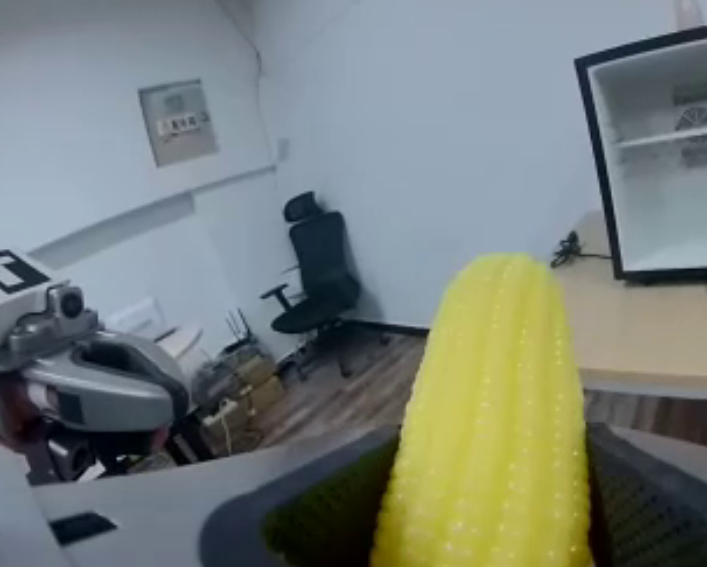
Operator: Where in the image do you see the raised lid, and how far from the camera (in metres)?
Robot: I don't see the raised lid anywhere in the frame.
Operator: Calculate the distance from the spot at [570, 285] to the spot at [376, 358].
Robot: 1.834 m
Operator: How far from the camera would you say the spot at [519, 159] is?
Robot: 1.356 m
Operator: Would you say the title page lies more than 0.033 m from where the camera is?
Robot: No title page in view, so I can't say.
Operator: Where in the image do you see the corn, and how far from the camera (in metres)?
Robot: [481, 516], 0.074 m
